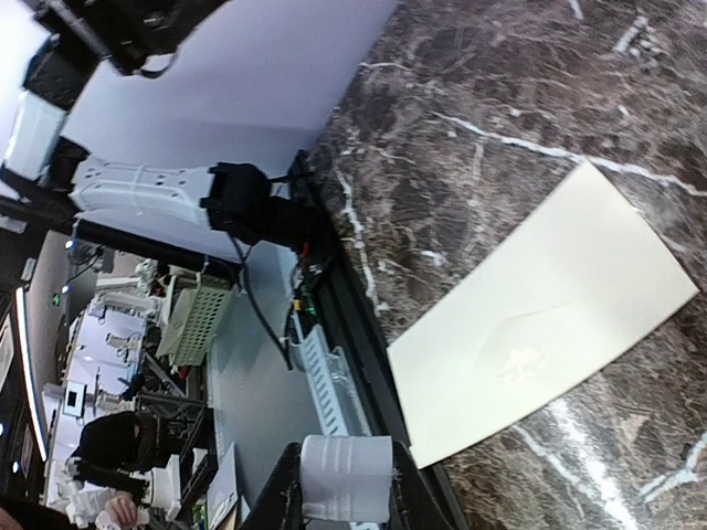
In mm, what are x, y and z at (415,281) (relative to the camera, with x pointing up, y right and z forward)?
(-13, 62, 319)

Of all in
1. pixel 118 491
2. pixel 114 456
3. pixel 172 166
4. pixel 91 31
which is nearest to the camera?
pixel 91 31

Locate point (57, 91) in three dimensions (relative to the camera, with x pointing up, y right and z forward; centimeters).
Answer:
(14.4, -23.5, 22.8)

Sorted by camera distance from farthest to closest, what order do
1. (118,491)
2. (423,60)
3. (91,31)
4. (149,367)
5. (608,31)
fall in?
(149,367) → (118,491) → (423,60) → (608,31) → (91,31)

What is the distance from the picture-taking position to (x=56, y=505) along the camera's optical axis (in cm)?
52.6

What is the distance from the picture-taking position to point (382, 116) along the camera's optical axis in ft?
1.445

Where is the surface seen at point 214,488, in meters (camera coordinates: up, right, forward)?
(-0.420, -0.241, 0.603)

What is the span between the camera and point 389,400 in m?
0.304

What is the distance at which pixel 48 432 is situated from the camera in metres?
2.415

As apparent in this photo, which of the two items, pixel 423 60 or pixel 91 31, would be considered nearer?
pixel 91 31

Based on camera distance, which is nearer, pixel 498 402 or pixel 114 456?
pixel 498 402

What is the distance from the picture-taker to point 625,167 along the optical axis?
0.176 metres

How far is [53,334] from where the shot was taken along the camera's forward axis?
12.042 ft

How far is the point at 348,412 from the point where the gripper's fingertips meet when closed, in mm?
264

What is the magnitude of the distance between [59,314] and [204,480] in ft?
15.003

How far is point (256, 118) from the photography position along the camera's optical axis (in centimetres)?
60.8

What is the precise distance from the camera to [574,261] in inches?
7.68

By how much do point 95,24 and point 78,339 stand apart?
13.438ft

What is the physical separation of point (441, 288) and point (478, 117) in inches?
5.97

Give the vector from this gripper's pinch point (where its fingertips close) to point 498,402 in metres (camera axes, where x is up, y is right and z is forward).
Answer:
(-0.034, 0.098, 0.121)

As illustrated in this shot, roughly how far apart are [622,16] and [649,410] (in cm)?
26.2

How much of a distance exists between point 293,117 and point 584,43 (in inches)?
19.69

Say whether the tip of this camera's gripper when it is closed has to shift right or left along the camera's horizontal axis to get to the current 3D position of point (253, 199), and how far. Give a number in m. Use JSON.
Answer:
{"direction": "left", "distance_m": 0.105}

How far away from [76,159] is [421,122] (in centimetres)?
42.3

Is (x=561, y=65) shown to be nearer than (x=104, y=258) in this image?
Yes

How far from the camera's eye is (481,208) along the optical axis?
0.274 meters

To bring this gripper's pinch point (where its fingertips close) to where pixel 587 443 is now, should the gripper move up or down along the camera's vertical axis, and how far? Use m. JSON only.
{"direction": "down", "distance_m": 0.044}
